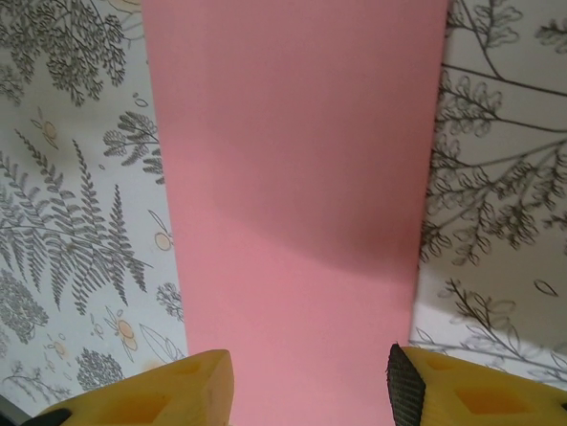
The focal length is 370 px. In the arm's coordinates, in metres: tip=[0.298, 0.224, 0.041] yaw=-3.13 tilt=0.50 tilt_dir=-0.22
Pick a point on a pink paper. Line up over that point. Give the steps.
Pink paper: at (296, 98)
Going straight down, the gripper lands at: (356, 306)
Gap right in the image ≈ -0.018 m
Gap up in the image ≈ 0.062 m
Image right, in the arm's axes = (cos(yaw), sin(yaw)) = (cos(-3.13), sin(-3.13)) = (-1.000, -0.012)
Image up, in the arm's axes = (-sin(yaw), cos(yaw)) = (0.012, -1.000)
Move = gap right · image right + gap up · image up = -0.018 · (-1.000, -0.012) + 0.062 · (0.012, -1.000) = (0.019, -0.062) m
Target = tip + move = (0.298, 0.224) + (0.019, -0.062) = (0.317, 0.162) m
Length of the move = √(0.019² + (-0.062)²) = 0.065 m
Lined up to begin with (within 0.02 m)? 0.065 ≥ 0.02, so no
